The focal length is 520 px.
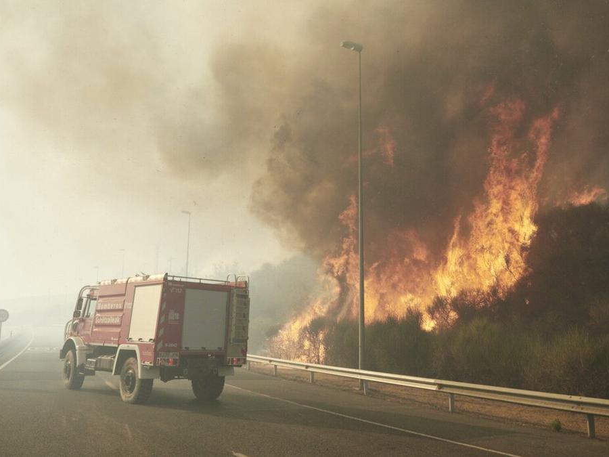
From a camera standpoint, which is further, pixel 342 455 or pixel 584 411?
pixel 584 411

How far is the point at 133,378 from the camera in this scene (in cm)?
1149

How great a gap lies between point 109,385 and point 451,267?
1660 centimetres

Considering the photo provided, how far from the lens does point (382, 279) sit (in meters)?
28.8

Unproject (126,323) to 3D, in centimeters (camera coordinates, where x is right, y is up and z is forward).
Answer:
(-418, -225, 1222)

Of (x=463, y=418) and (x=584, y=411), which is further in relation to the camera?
(x=463, y=418)

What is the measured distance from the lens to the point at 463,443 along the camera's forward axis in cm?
803

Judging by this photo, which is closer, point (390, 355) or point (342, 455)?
point (342, 455)

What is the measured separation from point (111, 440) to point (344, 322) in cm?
1837

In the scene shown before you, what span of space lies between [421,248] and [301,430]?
2035 cm

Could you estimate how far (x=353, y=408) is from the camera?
11655 mm

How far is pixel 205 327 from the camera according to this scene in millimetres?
11818

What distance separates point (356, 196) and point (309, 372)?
14098mm

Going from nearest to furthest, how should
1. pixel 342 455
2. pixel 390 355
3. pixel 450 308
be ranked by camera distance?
pixel 342 455 < pixel 390 355 < pixel 450 308

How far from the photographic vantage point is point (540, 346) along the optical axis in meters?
14.7

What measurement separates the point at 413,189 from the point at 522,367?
52.8 ft

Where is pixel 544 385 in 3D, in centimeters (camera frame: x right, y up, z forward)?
(625, -409, 1335)

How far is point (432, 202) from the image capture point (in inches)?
1121

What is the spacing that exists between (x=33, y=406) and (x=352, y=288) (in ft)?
69.5

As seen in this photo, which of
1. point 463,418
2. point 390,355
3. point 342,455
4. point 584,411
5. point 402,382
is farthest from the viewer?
point 390,355

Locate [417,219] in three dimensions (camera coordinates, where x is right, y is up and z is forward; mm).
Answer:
(6267, 483, 28592)

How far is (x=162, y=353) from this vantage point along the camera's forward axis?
11.1 meters

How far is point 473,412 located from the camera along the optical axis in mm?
11798
